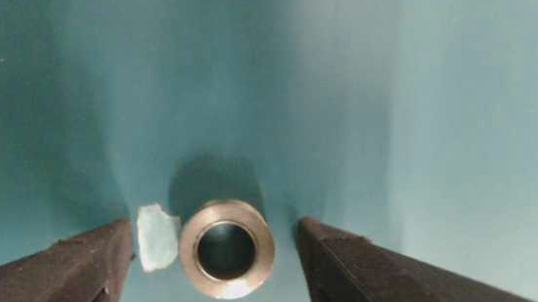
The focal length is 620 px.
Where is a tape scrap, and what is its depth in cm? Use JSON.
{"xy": [156, 237], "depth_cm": 16.9}
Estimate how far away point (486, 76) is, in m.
0.163
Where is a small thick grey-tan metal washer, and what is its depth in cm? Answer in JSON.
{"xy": [227, 250], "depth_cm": 17.1}
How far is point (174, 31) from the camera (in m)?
0.159
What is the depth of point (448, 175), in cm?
16.7
